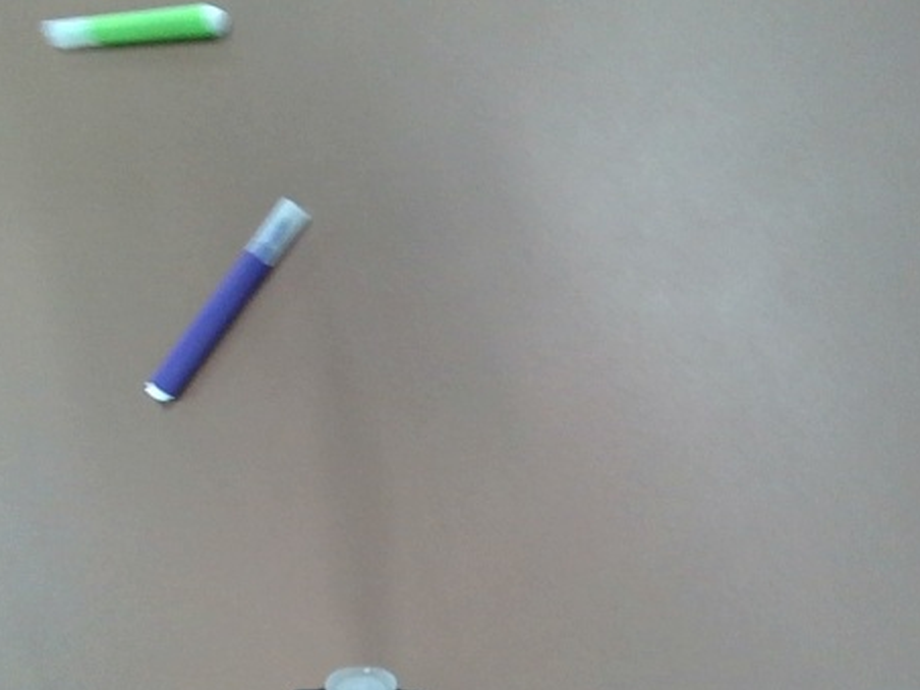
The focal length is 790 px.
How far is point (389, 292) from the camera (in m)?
0.408
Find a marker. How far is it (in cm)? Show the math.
Position in the image: (285, 220)
Edges: (155, 397), (297, 206)
Apparent size = √((297 - 155)² + (397 - 206)²) = 238 px
Actual size ≈ 13.1 cm
Depth = focal length · actual size / apparent size = 790 · 13.1 / 238 = 43.5 cm
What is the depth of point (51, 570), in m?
0.461
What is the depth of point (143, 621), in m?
0.434
